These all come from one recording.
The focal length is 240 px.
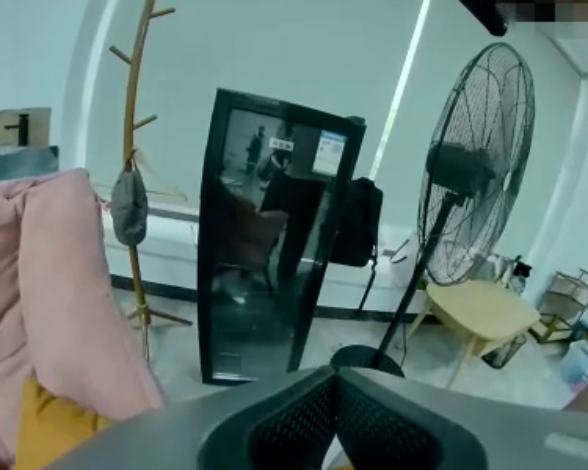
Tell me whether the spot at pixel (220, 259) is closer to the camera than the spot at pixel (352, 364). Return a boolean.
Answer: true
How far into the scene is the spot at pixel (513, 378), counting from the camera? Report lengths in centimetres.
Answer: approx. 99.6 centimetres
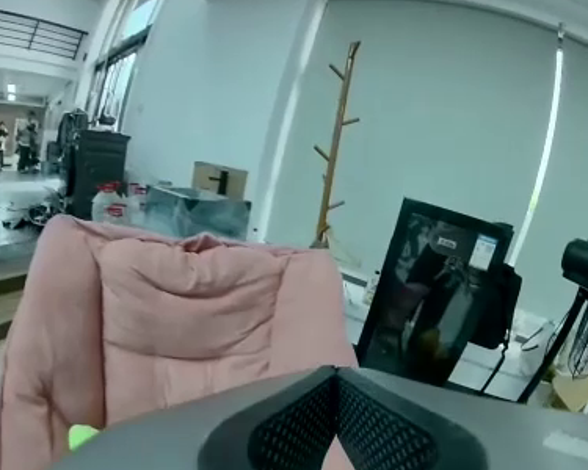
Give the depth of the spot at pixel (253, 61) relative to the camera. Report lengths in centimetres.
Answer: approx. 157.5 centimetres
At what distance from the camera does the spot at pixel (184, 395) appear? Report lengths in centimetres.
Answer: approx. 39.8 centimetres
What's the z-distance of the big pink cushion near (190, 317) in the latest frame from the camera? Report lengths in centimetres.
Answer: approx. 42.4 centimetres
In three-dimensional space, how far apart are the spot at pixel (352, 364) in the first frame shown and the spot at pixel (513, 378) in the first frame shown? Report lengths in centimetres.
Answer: approx. 120.7 centimetres
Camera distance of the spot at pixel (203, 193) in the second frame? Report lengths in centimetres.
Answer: approx. 154.2 centimetres
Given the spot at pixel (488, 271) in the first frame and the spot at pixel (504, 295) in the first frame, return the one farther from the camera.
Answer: the spot at pixel (488, 271) in the first frame
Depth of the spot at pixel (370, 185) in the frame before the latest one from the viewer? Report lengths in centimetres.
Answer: approx. 122.6 centimetres
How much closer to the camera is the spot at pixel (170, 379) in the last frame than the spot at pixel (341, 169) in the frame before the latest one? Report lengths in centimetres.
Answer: 20.0 centimetres
